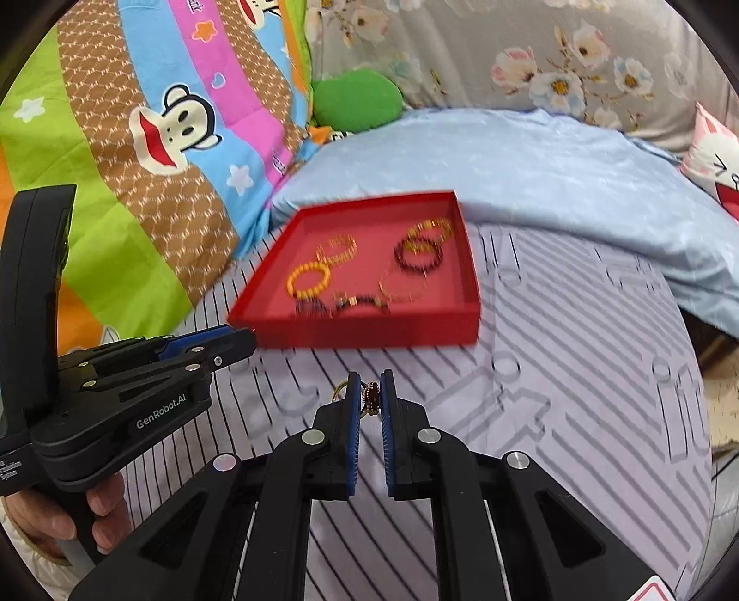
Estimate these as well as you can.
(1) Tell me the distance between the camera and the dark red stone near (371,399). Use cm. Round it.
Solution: Roughly 13 cm.
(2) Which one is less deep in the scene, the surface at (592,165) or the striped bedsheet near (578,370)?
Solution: The striped bedsheet near (578,370).
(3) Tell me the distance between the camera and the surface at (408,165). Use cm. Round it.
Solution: Roughly 51 cm.
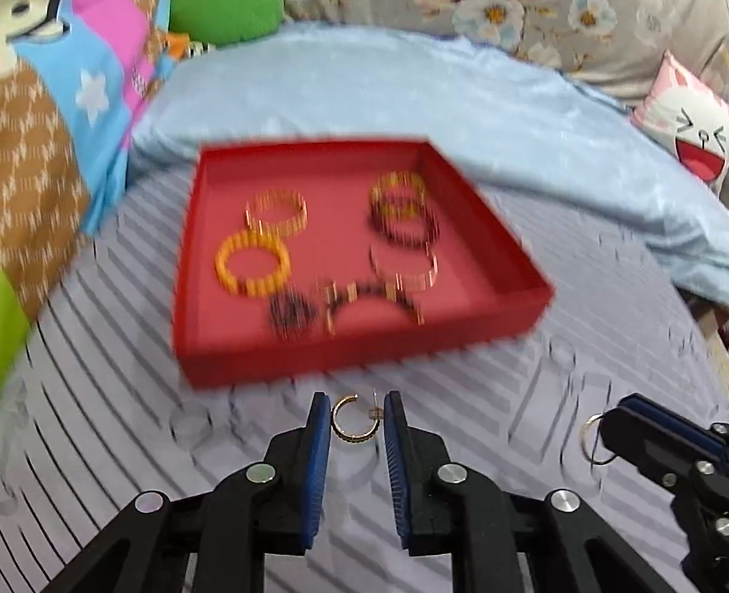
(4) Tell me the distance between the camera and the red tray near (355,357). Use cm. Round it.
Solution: Roughly 22 cm.
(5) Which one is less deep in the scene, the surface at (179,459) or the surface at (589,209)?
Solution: The surface at (179,459).
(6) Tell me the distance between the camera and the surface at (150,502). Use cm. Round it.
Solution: Roughly 6 cm.
